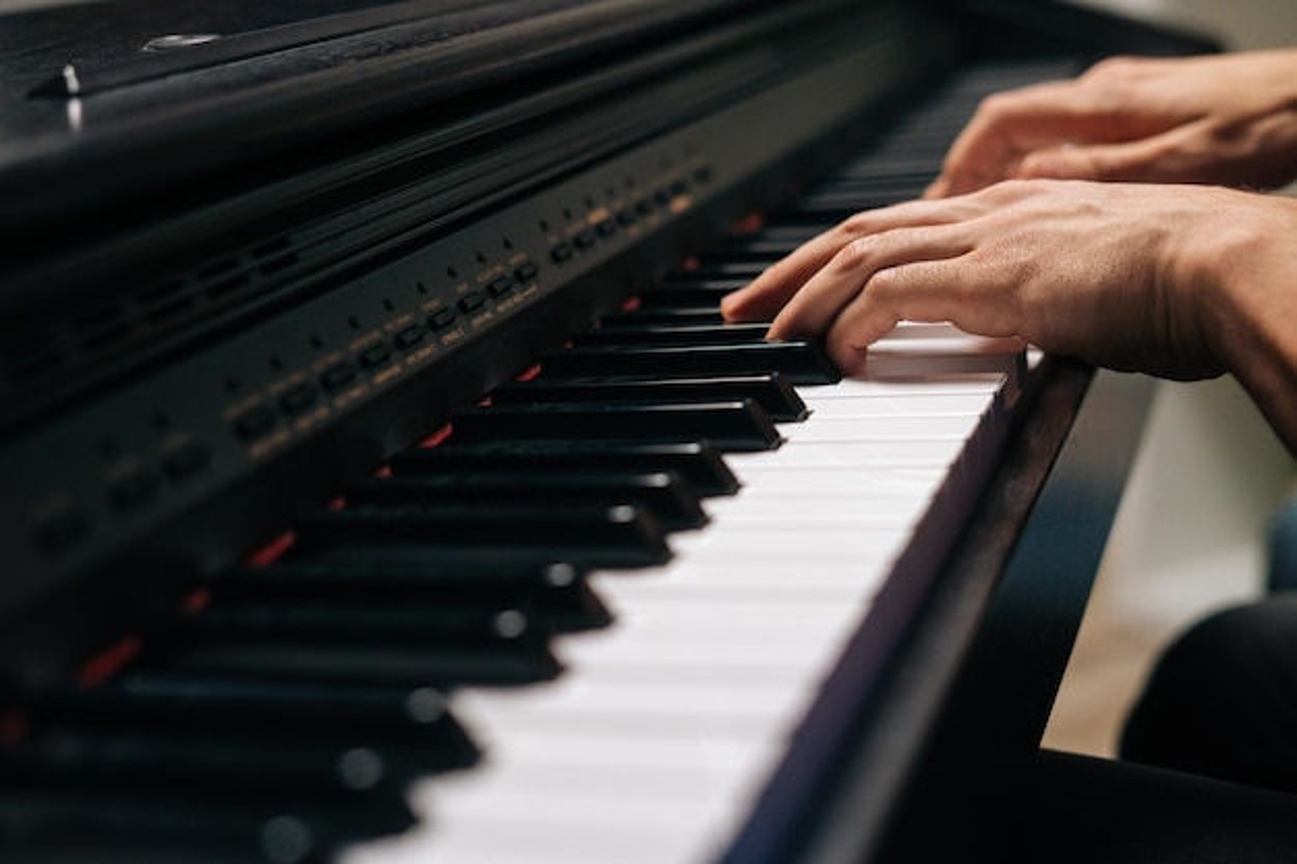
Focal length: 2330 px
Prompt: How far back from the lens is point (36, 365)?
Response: Approximately 20.6 inches.

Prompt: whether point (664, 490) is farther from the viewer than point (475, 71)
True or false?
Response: False.

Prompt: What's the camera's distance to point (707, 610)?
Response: Approximately 20.3 inches.

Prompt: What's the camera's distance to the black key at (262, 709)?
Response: Approximately 18.8 inches.

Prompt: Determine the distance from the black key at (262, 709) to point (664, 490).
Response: Approximately 5.0 inches.

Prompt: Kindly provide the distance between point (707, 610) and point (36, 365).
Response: Approximately 6.3 inches.

